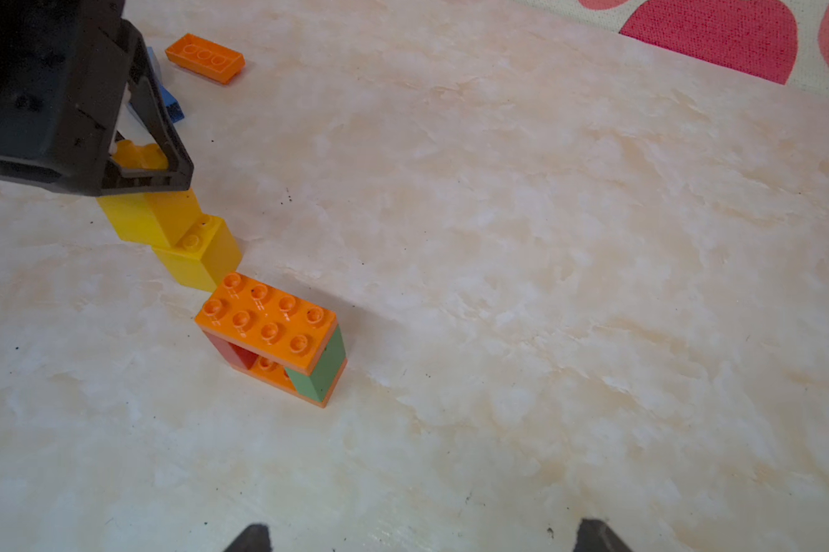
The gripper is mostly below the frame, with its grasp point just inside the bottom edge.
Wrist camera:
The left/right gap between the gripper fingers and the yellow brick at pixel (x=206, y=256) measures 13.1cm left.
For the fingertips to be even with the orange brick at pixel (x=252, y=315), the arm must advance 12.5cm.
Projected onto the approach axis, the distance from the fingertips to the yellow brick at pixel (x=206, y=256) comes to 17.7cm.
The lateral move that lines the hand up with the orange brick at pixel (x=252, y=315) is 8.6cm left.
